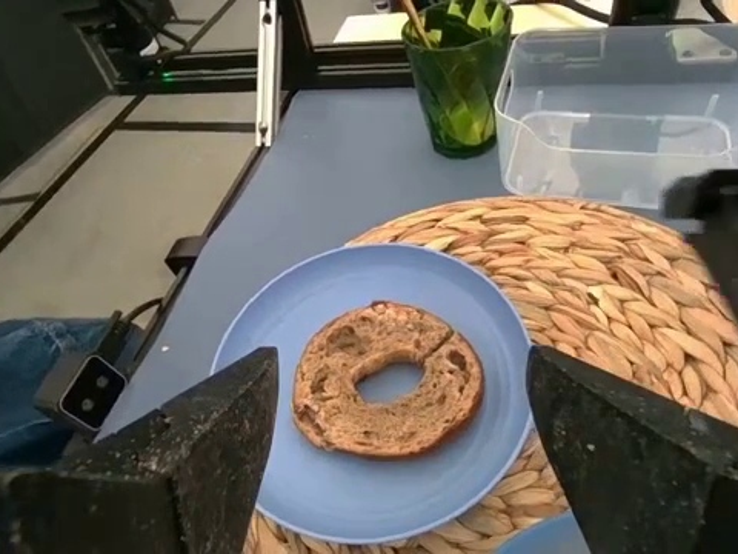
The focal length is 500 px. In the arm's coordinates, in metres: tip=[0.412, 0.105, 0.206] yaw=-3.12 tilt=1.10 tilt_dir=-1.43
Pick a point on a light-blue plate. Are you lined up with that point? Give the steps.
Light-blue plate: pixel (348, 499)
Where the gripper would land if it went straight down: below the picture
Offset right in the picture ≈ -0.055 m
Offset up in the picture ≈ 0.032 m
Picture right, in the arm's axes = (cos(yaw), sin(yaw)) = (cos(-3.12), sin(-3.12)) = (-1.000, -0.022)
Picture up, in the arm's axes = (-sin(yaw), cos(yaw)) = (0.022, -1.000)
Move = offset right × picture right + offset up × picture up = -0.055 × (-1.000, -0.022) + 0.032 × (0.022, -1.000) = (0.056, -0.031) m
Goal = tip + move = (0.412, 0.105) + (0.056, -0.031) = (0.468, 0.074) m
Distance to move = √(0.056² + (-0.031)²) = 0.064 m
Lined up (within 0.02 m)? 0.064 ≥ 0.02, so no
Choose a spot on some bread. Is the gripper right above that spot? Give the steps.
Bread: pixel (386, 333)
Where the gripper would land if it went straight down: below the picture
Offset right in the picture ≈ -0.026 m
Offset up in the picture ≈ 0.126 m
Picture right, in the arm's axes = (cos(yaw), sin(yaw)) = (cos(-3.12), sin(-3.12)) = (-1.000, -0.022)
Picture up, in the arm's axes = (-sin(yaw), cos(yaw)) = (0.022, -1.000)
Move = offset right × picture right + offset up × picture up = -0.026 × (-1.000, -0.022) + 0.126 × (0.022, -1.000) = (0.029, -0.125) m
Goal = tip + move = (0.412, 0.105) + (0.029, -0.125) = (0.441, -0.020) m
Distance to move = √(0.029² + (-0.125)²) = 0.128 m
Lined up (within 0.02 m)? 0.128 ≥ 0.02, so no
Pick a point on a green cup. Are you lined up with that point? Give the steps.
Green cup: pixel (458, 68)
Where the gripper would land if it went straight down: below the picture
Offset right in the picture ≈ 0.051 m
Offset up in the picture ≈ 0.333 m
Picture right, in the arm's axes = (cos(yaw), sin(yaw)) = (cos(-3.12), sin(-3.12)) = (-1.000, -0.022)
Picture up, in the arm's axes = (-sin(yaw), cos(yaw)) = (0.022, -1.000)
Move = offset right × picture right + offset up × picture up = 0.051 × (-1.000, -0.022) + 0.333 × (0.022, -1.000) = (-0.044, -0.334) m
Goal = tip + move = (0.412, 0.105) + (-0.044, -0.334) = (0.368, -0.229) m
Distance to move = √((-0.044)² + (-0.334)²) = 0.337 m
Lined up (within 0.02 m)? 0.337 ≥ 0.02, so no
